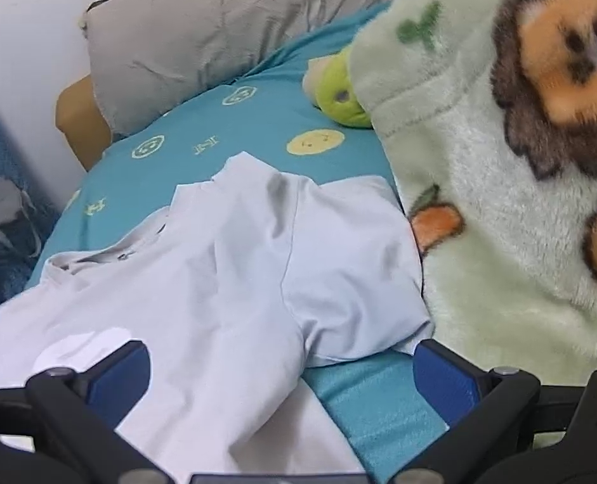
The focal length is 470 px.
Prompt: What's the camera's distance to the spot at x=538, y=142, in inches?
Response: About 8 in.

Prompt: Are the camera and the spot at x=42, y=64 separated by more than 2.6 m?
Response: No

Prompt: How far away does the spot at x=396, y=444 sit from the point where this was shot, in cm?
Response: Roughly 21 cm.

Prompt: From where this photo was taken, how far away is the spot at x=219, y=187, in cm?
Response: It's about 48 cm away.

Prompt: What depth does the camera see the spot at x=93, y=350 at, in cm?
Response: Roughly 36 cm.

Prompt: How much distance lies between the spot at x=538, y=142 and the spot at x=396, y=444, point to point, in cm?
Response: Roughly 16 cm.

